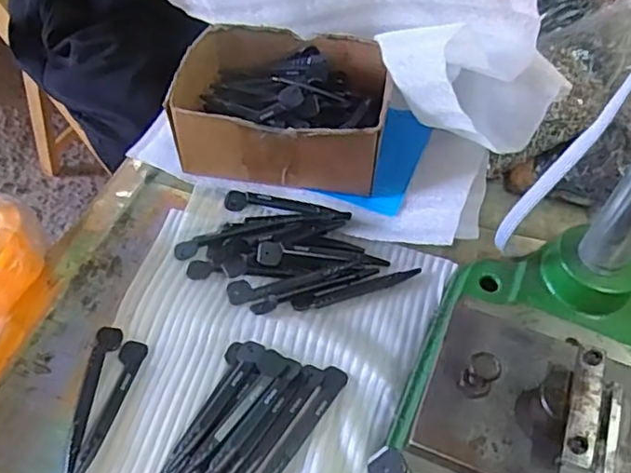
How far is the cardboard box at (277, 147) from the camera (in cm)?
51.1
